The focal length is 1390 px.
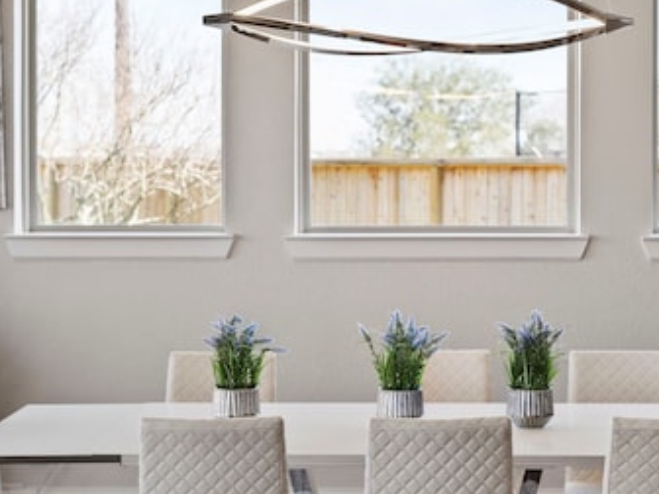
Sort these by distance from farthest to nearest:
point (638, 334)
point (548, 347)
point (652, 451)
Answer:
point (638, 334)
point (548, 347)
point (652, 451)

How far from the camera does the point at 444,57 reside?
570cm

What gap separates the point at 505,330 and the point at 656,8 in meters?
1.96

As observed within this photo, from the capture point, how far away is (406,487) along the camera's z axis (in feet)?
11.5

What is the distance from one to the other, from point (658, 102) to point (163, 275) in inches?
83.2

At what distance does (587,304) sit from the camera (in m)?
5.50

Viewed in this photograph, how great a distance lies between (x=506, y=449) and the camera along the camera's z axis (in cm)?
347

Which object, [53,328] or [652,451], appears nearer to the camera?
[652,451]

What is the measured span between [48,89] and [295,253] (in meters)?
1.22

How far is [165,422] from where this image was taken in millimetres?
3516

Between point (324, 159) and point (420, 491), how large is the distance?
2.39m

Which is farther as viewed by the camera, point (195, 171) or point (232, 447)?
point (195, 171)

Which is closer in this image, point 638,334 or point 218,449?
point 218,449

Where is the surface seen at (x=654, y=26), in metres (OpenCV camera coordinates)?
(1.30, -0.88, 5.45)

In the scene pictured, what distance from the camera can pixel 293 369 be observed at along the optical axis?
5601 mm

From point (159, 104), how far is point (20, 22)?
0.64 metres

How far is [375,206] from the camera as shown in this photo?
18.6 ft

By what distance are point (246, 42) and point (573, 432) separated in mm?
2280

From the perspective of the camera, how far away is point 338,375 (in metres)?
5.59

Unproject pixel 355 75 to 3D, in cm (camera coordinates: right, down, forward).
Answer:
(11, -70, 567)

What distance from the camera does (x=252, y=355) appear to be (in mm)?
4192

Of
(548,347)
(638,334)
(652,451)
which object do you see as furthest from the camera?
(638,334)

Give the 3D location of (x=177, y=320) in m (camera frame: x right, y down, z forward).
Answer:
(-0.61, 0.29, 5.62)
